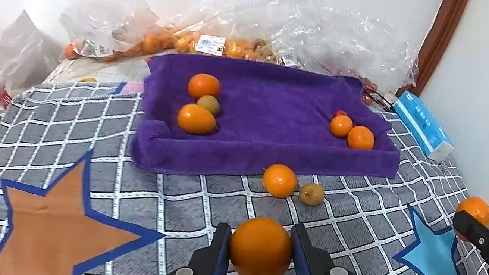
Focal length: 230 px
- In a horizontally flipped copy of this photo, which side would the small greenish fruit @ (312, 193) be on compared with the blue tissue pack, right or left?
- Right
- After exchanging the two side halves of this picture, would the left half contain the blue tissue pack?
- Yes
